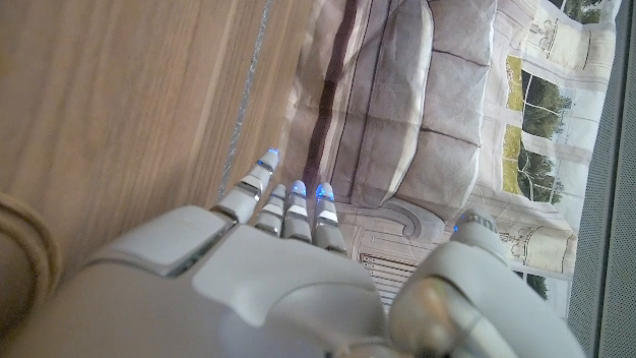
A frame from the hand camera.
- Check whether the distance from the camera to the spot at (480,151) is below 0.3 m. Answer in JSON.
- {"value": false}
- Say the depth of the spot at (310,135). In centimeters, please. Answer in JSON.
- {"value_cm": 53.2}
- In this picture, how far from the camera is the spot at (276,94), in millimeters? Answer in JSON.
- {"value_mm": 439}
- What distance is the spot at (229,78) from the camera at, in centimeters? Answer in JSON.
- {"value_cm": 24.5}
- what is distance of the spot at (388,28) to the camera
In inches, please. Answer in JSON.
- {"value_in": 22.6}
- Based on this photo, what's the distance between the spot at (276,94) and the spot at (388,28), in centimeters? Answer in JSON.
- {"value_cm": 34.8}
